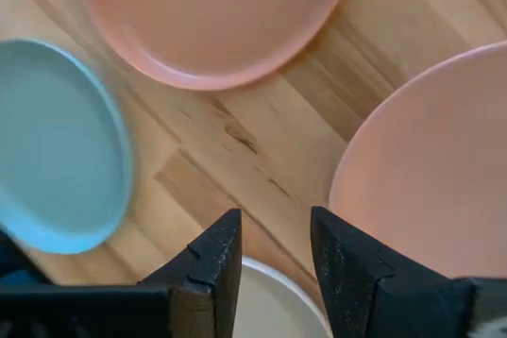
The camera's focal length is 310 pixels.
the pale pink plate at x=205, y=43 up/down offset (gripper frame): up by 6.2 cm
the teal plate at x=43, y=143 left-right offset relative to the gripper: left by 19.7 cm
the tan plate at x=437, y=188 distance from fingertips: 14.6 cm
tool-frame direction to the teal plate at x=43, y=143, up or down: down
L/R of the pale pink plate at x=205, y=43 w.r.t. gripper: left
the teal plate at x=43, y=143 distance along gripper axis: 17.1 cm
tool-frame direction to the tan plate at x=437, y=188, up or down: down
